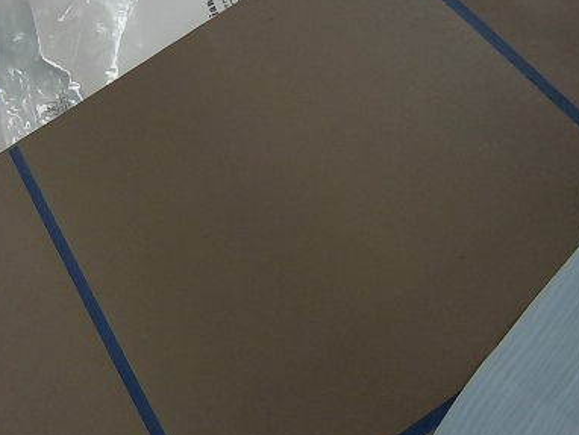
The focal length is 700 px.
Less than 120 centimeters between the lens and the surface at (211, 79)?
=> Yep.
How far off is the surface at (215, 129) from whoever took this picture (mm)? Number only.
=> 613
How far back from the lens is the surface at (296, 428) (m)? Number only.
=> 0.507
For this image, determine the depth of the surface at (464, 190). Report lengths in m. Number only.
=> 0.556
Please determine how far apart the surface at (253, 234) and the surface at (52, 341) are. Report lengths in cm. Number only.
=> 18.3
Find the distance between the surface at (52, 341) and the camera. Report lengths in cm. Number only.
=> 56.0
